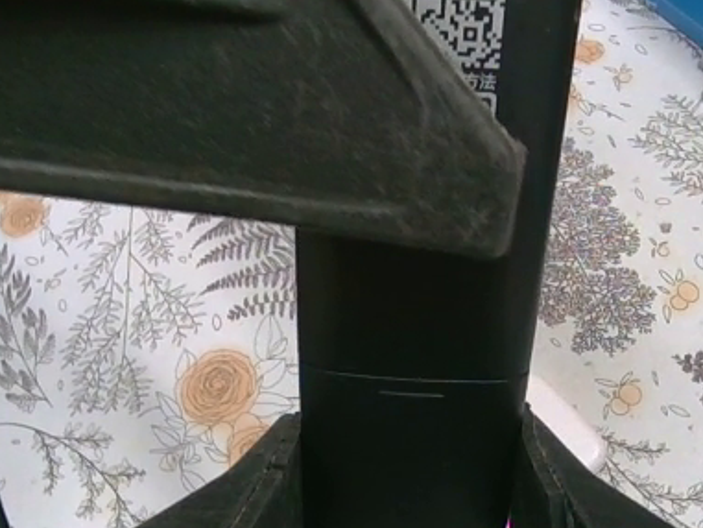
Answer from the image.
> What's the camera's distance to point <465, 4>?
0.100 metres.
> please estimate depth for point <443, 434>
0.124 metres.
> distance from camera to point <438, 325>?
0.118 metres.
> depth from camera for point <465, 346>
0.119 metres.
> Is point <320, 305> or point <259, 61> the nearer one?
Point <259, 61>.
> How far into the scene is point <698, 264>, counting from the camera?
0.332 metres.
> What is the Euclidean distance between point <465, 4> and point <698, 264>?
0.278 metres.
